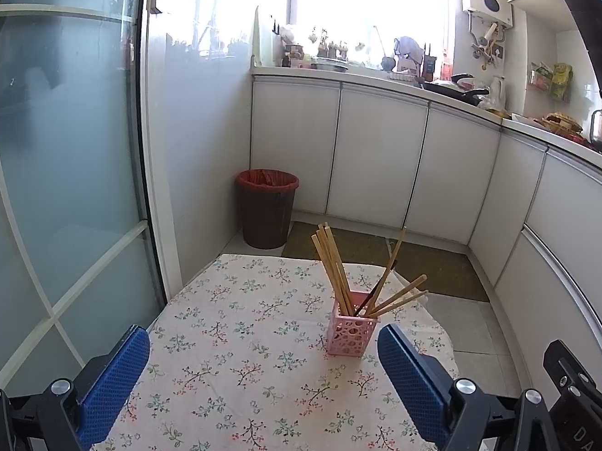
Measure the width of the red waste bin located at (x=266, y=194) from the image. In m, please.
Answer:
0.233 metres.
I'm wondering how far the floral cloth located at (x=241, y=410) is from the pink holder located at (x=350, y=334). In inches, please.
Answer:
8.6 inches.
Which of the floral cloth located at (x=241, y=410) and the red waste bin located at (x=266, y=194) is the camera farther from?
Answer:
The red waste bin.
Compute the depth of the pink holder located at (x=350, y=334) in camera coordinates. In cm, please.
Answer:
44.9 centimetres.
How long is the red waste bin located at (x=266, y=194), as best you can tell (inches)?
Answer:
14.5 inches.
